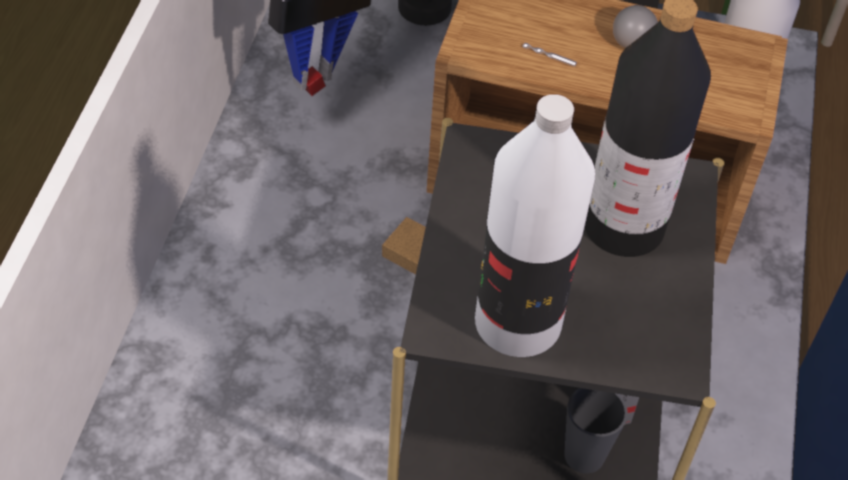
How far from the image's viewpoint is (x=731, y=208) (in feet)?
5.746

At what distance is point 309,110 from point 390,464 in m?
0.644

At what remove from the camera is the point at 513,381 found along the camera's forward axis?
5.470 feet

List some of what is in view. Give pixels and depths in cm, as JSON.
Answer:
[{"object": "bottle", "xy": [533, 232], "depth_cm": 117.3}, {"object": "cup", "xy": [595, 420], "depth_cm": 158.8}]

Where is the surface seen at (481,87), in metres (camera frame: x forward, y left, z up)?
(1.934, -0.083, 0.220)

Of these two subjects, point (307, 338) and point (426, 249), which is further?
point (307, 338)

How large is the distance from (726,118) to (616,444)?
16.42 inches

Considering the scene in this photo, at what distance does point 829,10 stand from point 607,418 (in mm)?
2258

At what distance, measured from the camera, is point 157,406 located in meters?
1.636

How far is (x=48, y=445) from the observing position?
150.7 centimetres

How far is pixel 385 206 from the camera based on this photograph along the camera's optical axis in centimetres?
184.6

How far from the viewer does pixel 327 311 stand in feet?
5.688

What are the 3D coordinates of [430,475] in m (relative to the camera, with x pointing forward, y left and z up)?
(1.582, -0.008, -0.278)

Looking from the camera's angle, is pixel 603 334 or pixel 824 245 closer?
pixel 603 334

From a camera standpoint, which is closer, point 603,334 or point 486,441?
point 603,334

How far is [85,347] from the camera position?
156.4 cm

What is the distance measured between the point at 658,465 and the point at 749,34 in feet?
1.849

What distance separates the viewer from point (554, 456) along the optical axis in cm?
160.5
